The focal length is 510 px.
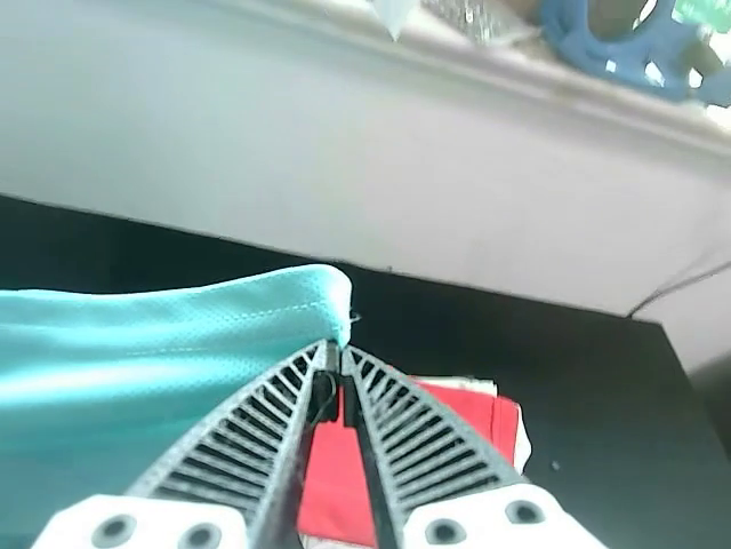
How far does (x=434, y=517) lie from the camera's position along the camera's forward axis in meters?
0.075

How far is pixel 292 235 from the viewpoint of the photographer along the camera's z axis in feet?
1.765

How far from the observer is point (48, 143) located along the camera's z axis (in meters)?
0.458

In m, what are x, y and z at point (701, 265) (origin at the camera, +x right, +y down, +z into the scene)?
(0.355, -0.010, 0.569)

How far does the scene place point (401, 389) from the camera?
111 mm

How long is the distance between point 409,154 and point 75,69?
0.922 feet

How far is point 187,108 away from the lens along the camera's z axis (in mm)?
436

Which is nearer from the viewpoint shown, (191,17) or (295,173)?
(191,17)

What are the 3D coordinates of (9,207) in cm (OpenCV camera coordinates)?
(-33.8, -6.2, 47.3)

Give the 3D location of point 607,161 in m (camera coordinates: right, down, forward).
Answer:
(0.210, -0.104, 0.475)

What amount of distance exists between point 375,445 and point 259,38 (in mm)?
376

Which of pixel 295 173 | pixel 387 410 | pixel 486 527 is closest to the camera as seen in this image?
pixel 486 527

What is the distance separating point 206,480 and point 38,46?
17.43 inches

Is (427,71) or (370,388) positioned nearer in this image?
(370,388)

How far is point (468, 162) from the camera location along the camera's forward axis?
18.80 inches

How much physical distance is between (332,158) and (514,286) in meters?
0.263

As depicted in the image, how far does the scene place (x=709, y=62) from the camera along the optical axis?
1.400 feet

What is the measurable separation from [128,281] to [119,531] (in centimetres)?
42.6

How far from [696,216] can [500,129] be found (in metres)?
0.232

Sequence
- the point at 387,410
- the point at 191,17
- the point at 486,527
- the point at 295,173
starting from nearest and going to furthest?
the point at 486,527 → the point at 387,410 → the point at 191,17 → the point at 295,173

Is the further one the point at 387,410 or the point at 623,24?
the point at 623,24

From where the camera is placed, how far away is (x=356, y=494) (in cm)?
32.3

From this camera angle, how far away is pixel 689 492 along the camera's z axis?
18.81 inches
